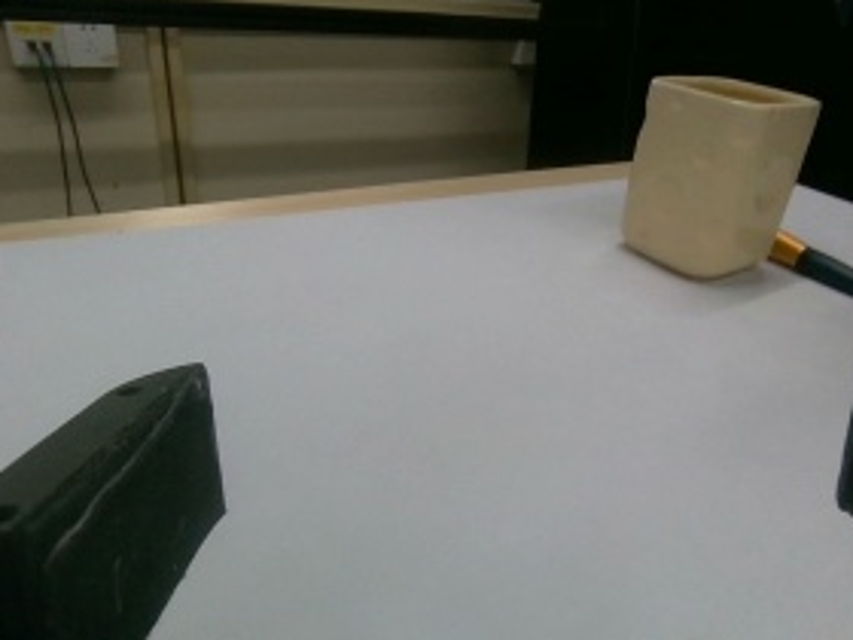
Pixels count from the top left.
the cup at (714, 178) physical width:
0.096 m
